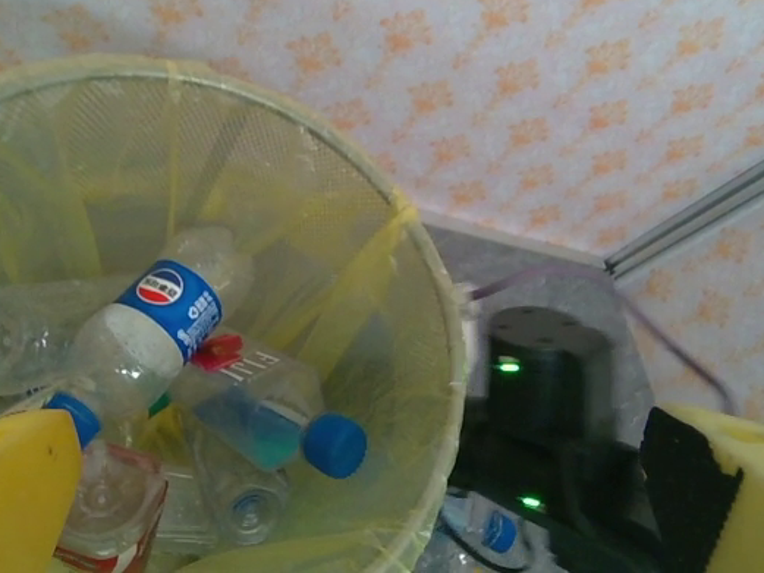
Is the Pepsi-labelled bottle more than 17cm distant from the gripper fingertips along a straight line?
A: Yes
B: No
A
So if the blue cap at <335, 446> were to go to where the Pepsi-labelled bottle at <159, 309> is, what's that move in the camera's left/right, up/down and forward/back?
A: 10.4cm to the left, 7.1cm down, 2.3cm forward
B: 10.4cm to the right, 7.1cm up, 2.3cm forward
C: 10.4cm to the left, 7.1cm up, 2.3cm forward
D: 10.4cm to the right, 7.1cm down, 2.3cm forward
C
